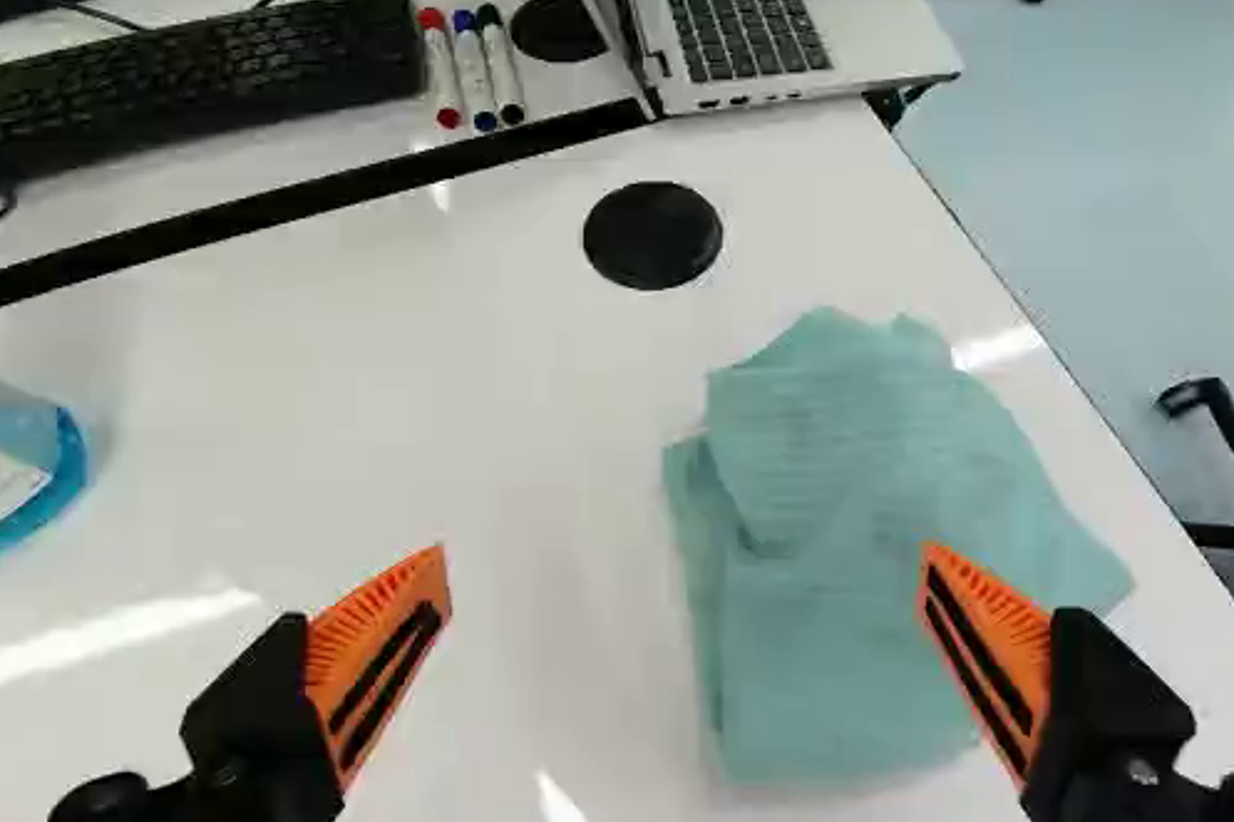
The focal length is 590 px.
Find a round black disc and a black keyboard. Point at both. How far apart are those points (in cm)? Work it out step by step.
Round black disc: pixel (654, 234), depth ≈ 38.2 cm
Black keyboard: pixel (234, 88), depth ≈ 40.1 cm
Gap in the image plane ≈ 30.8 cm
Depth gap = 40.1 - 38.2 = 1.9 cm
Distance = √(gap in the image plane² + depth gap²) = √(30.8² + 1.9²) = 30.9 cm
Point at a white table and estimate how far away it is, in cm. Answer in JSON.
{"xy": [433, 435], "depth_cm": 32.3}
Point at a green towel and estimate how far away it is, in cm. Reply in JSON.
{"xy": [865, 532], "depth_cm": 24.5}
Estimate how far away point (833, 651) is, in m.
0.244
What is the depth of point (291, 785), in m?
0.109
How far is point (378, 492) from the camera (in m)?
0.310
